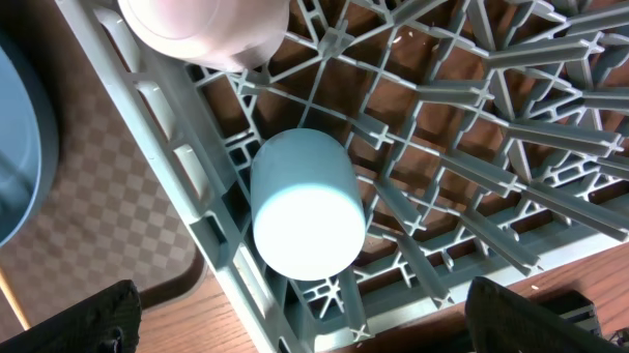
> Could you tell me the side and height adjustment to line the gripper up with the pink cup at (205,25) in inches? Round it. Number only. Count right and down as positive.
[-2, -3]
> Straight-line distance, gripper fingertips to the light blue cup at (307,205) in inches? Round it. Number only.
3
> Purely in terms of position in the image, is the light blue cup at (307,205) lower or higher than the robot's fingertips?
higher
